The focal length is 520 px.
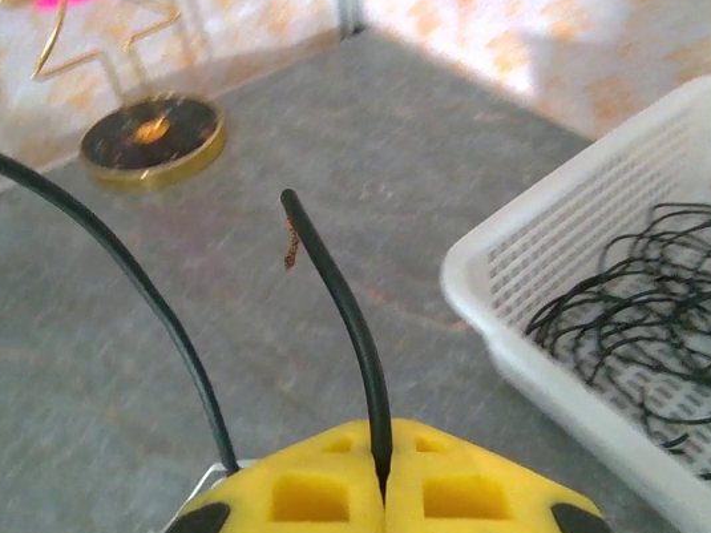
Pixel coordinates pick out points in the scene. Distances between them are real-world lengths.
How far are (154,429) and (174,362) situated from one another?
53mm

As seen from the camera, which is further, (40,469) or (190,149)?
(190,149)

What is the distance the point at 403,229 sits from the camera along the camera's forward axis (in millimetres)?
472

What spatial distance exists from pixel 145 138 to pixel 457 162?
1.103 feet

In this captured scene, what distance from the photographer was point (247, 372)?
390 mm

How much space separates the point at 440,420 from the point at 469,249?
0.122m

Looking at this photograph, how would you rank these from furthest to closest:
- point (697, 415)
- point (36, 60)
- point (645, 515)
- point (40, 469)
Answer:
point (36, 60)
point (40, 469)
point (697, 415)
point (645, 515)

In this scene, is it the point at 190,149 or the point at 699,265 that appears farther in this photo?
the point at 190,149

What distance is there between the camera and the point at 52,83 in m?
0.616

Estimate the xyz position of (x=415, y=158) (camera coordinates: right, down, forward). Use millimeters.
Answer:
(63, -113, 540)

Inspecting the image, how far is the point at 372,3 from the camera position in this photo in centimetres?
75.2

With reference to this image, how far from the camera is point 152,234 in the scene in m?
0.498

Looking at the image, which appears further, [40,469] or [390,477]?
[40,469]

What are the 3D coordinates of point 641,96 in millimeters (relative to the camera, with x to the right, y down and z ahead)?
(285, -169, 493)

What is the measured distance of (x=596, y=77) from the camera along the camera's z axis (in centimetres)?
52.3

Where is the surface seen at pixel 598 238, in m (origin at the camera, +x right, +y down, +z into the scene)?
(0.192, -0.022, 0.398)

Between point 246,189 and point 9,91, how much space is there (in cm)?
30.8

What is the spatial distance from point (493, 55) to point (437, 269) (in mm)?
333

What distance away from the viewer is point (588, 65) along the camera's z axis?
52.3 cm

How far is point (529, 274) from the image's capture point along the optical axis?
35.8 cm

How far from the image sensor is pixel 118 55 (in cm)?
64.0

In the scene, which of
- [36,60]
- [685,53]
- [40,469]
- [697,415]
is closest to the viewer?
[697,415]

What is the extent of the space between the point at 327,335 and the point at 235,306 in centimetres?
8.4
